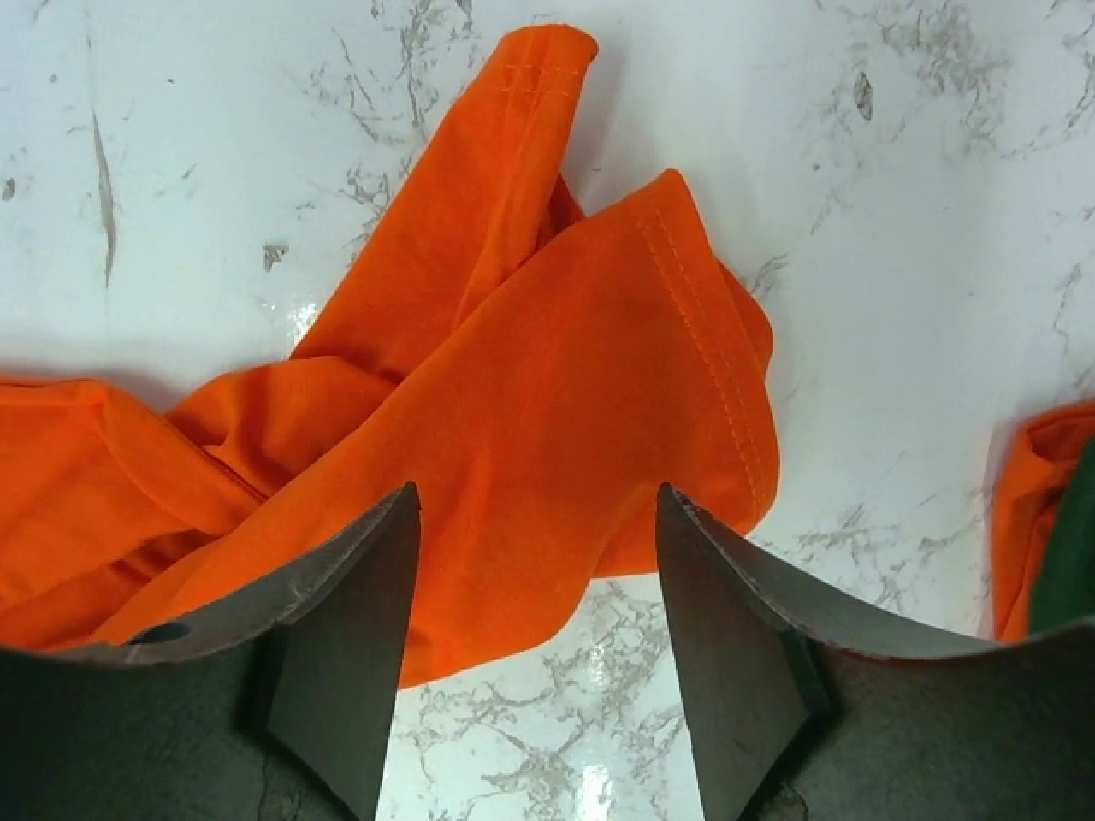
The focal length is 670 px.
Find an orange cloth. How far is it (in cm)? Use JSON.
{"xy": [1047, 445], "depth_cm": 21.8}
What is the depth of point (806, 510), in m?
0.230
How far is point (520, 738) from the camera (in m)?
0.246
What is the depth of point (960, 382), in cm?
22.2
